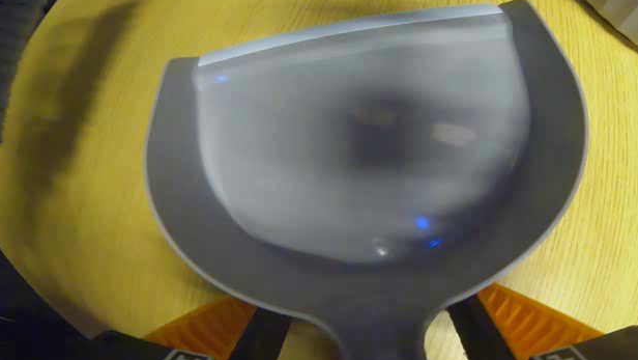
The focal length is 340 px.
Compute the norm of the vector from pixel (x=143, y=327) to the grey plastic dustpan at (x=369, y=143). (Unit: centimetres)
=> approximately 20.3 cm
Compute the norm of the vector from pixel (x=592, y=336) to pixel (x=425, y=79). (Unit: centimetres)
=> approximately 15.1 cm
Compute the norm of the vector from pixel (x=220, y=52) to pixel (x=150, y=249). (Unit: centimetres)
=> approximately 14.5 cm
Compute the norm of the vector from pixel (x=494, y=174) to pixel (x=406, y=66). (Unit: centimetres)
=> approximately 7.6 cm
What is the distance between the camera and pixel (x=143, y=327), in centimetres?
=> approximately 18.4 cm
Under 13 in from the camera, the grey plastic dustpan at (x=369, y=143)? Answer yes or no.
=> yes
